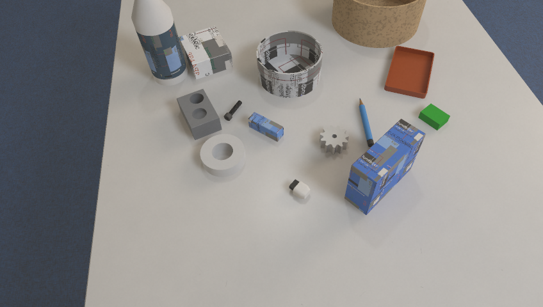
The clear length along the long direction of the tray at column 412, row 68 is 106 mm.
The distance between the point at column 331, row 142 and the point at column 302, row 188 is 90 mm.
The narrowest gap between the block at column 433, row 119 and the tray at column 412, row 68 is 24 mm.
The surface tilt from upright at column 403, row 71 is 90 degrees.
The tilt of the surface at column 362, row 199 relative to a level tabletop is 90 degrees.
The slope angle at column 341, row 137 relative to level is 0 degrees.
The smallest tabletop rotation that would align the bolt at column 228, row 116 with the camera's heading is 33 degrees.
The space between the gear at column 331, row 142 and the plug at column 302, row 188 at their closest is 70 mm.
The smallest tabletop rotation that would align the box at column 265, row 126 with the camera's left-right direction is 35 degrees.
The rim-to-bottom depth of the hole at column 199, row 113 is 8 mm.
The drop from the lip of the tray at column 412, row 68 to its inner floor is 9 mm.
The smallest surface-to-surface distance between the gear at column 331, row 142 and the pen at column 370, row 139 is 29 mm.
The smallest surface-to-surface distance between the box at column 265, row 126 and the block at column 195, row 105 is 44 mm.
